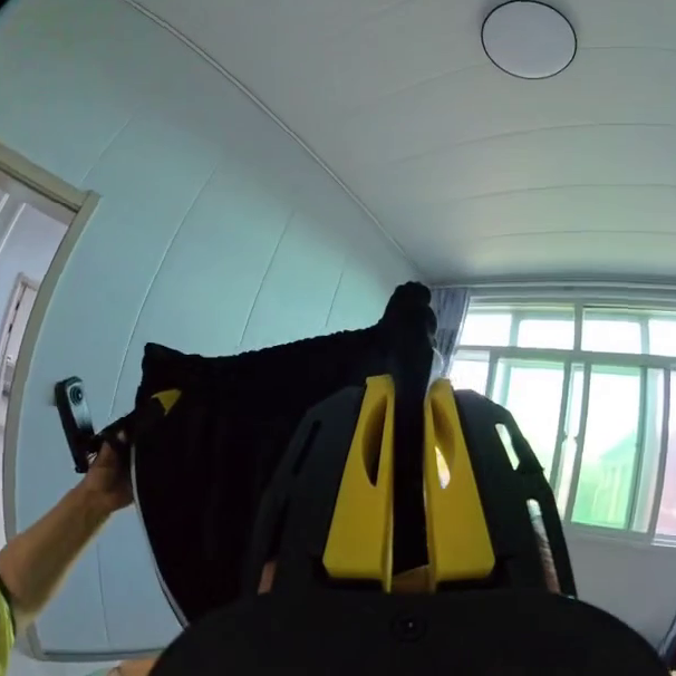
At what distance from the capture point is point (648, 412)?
1.575m

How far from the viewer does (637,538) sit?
1193 millimetres

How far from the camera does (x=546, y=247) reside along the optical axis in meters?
2.350

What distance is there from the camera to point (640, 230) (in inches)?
64.70

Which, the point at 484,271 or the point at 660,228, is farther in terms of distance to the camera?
the point at 484,271

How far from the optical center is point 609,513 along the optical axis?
1.467 metres

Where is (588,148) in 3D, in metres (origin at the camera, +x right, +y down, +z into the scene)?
(1.536, -1.376, 1.459)

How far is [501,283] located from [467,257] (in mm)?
471

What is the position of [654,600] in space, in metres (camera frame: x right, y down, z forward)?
(2.068, 1.749, 0.834)

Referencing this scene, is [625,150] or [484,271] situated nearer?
[625,150]

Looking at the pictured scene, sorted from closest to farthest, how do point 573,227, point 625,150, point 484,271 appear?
point 625,150
point 573,227
point 484,271

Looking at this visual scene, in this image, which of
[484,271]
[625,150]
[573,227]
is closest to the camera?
[625,150]

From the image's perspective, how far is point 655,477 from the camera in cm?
132.3

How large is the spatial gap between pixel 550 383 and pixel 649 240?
1.559m

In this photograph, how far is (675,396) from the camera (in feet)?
4.750

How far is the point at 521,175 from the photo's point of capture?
1.932 m

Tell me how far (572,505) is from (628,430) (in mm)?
779

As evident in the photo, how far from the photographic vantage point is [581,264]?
7.471 feet

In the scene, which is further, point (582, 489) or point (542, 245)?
point (542, 245)

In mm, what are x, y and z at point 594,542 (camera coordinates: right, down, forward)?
(1820, 1468, 1416)

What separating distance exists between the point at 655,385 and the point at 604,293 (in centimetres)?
98.4

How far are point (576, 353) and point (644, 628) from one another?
93.45 inches

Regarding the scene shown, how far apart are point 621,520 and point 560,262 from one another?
2.325 m
